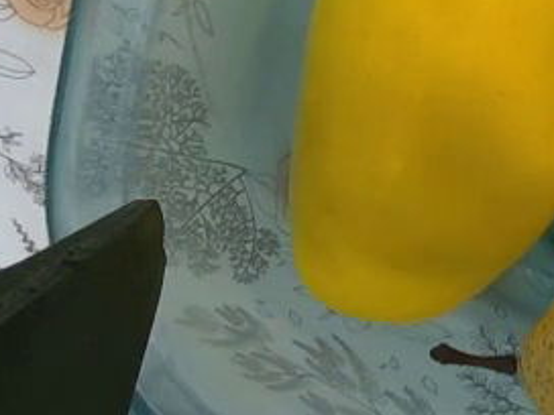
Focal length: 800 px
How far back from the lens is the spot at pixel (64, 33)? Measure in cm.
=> 24.3 cm.
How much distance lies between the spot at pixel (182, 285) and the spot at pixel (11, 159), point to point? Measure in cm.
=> 6.8 cm.
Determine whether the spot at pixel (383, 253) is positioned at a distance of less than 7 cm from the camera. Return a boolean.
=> False
